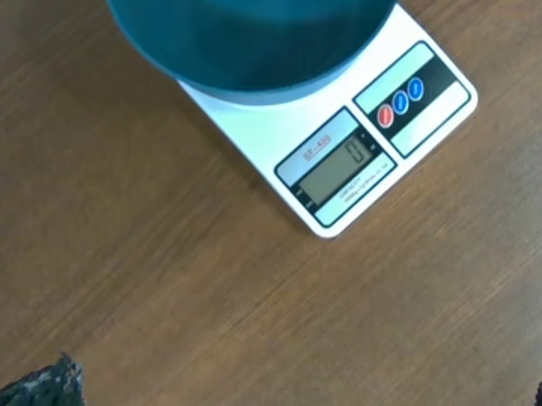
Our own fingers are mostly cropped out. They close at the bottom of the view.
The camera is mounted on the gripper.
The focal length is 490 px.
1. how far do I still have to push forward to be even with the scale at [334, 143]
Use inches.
10.1 inches
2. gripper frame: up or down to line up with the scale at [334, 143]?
down
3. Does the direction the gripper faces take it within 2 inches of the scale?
yes
